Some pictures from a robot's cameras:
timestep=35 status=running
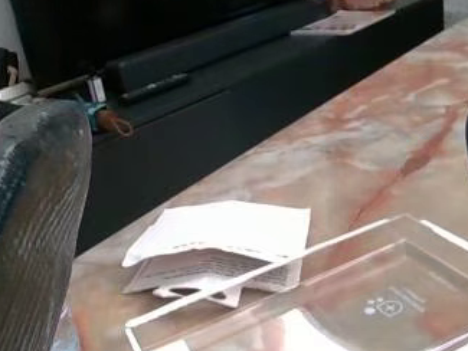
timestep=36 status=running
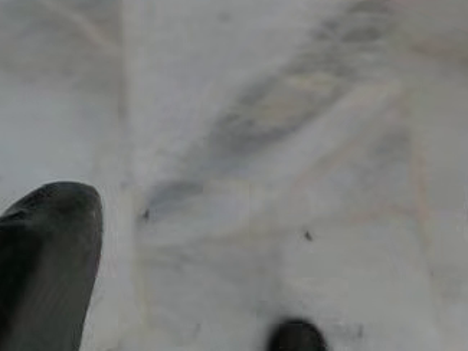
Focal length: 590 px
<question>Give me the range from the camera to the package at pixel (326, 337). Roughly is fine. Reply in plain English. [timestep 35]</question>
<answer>Along the camera's viewing axis, the package at pixel (326, 337) is 28 centimeters out.</answer>
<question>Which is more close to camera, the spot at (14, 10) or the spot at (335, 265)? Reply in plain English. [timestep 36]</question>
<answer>Weighing the spot at (14, 10) against the spot at (335, 265) for camera distance, the nearer is the spot at (335, 265).</answer>
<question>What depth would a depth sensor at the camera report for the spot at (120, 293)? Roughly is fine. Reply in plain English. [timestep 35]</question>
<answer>The spot at (120, 293) lies at roughly 35 centimeters from the camera.</answer>
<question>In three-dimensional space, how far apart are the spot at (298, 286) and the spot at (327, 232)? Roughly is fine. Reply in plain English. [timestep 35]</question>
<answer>The straight-line distance between the spot at (298, 286) and the spot at (327, 232) is 6 centimeters.</answer>
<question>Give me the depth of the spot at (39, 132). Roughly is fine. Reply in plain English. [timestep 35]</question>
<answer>The distance from the camera to the spot at (39, 132) is 8 centimeters.</answer>
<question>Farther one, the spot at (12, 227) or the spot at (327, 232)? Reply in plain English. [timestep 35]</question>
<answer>Of the spot at (12, 227) and the spot at (327, 232), the camera is farther from the spot at (327, 232).</answer>
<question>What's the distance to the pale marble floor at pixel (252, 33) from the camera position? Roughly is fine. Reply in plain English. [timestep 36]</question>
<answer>The pale marble floor at pixel (252, 33) sits 69 centimeters from the camera.</answer>
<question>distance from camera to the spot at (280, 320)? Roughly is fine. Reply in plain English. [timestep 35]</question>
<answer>From the lens, the spot at (280, 320) is about 30 centimeters away.</answer>
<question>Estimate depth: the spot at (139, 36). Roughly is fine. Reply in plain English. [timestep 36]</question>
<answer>Relative to the camera, the spot at (139, 36) sits at a depth of 72 centimeters.</answer>
